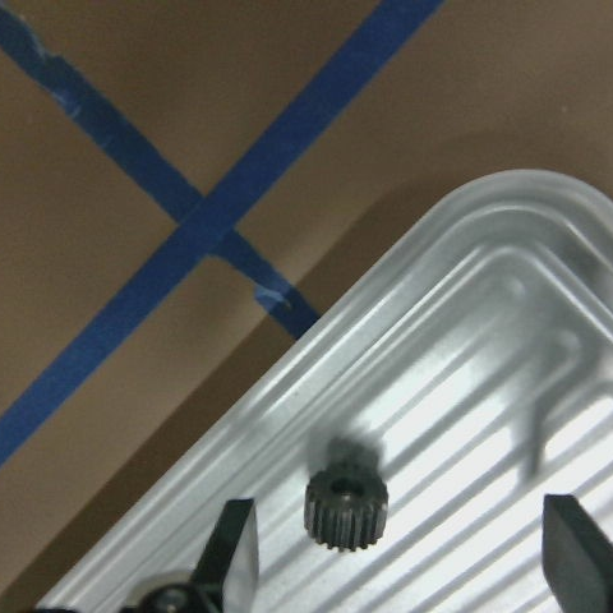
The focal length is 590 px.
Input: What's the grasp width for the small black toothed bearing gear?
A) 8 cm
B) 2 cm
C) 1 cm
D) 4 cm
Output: B
